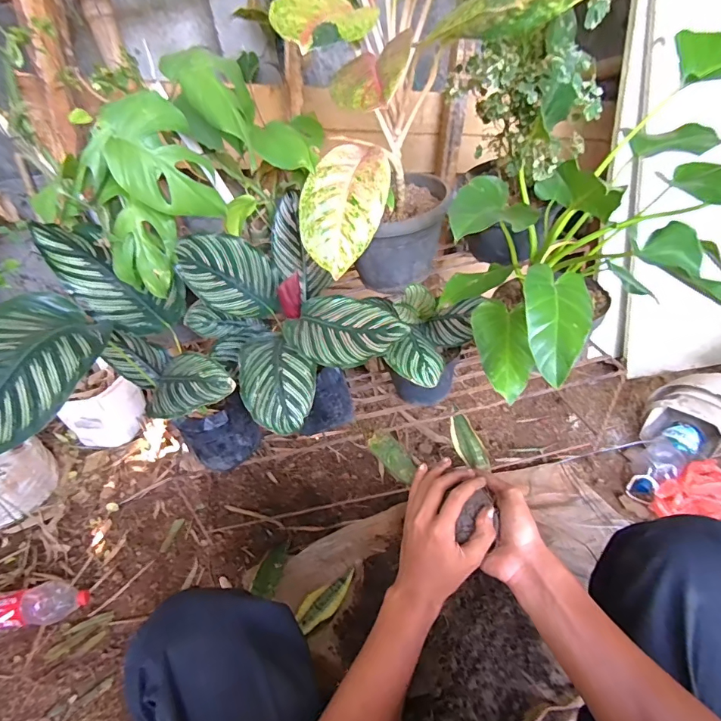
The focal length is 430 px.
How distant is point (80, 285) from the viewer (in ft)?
2.058

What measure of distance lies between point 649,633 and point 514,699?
465mm

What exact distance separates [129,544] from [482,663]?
911 millimetres

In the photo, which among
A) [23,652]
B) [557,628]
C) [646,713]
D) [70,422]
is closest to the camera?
[646,713]

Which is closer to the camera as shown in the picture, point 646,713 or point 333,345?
point 646,713

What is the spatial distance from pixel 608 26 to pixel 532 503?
146.3 cm

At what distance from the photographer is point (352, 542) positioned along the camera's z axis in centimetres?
98.0

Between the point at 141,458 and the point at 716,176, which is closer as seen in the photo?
the point at 716,176

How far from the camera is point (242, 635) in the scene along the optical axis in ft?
1.200

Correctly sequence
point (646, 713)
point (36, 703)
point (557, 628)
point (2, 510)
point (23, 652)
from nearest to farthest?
point (646, 713) → point (557, 628) → point (36, 703) → point (23, 652) → point (2, 510)

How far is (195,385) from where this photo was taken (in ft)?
2.156

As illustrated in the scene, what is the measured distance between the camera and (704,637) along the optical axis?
0.366 m

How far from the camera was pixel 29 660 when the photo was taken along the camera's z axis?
83.5 cm

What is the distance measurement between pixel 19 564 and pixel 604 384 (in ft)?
5.798

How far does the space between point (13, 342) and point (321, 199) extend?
1.547 ft

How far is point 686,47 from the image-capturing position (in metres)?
0.705

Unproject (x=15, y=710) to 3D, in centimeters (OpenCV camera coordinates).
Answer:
(-69.4, 70.3, 75.3)

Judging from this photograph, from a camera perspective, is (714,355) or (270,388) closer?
(270,388)

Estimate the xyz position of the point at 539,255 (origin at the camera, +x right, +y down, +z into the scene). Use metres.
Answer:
(0.347, -0.201, 0.883)

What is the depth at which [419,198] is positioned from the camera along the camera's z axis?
0.972 m

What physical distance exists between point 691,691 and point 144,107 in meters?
0.806

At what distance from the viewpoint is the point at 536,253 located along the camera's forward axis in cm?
88.6

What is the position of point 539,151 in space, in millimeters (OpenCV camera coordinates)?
(324, -378, 840)
